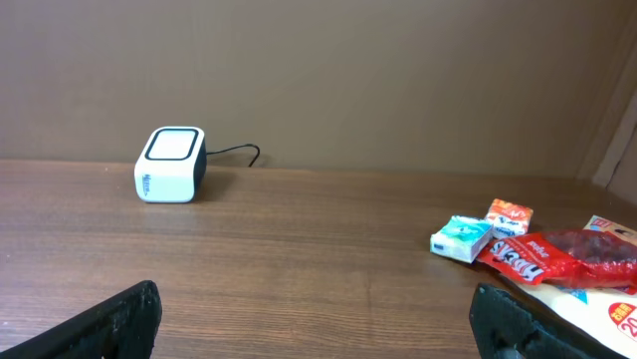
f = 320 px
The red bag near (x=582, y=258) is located thirty-five centimetres from the end effector's fingertips.
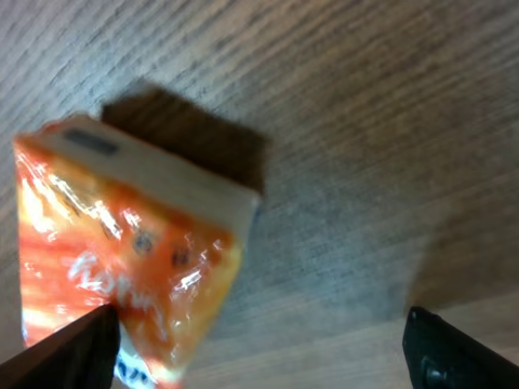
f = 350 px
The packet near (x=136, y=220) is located five centimetres from the end effector's fingertips.
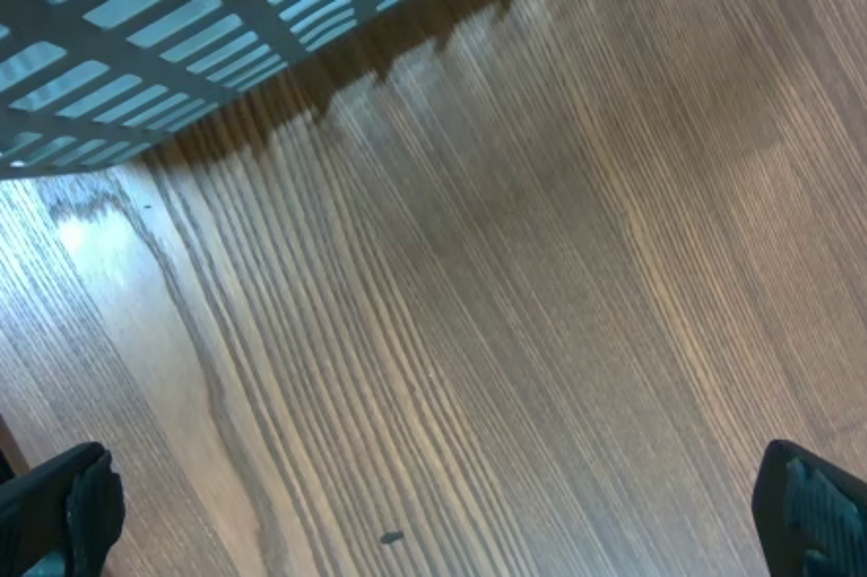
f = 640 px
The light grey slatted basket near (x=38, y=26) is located thirteen centimetres from the end effector's fingertips.
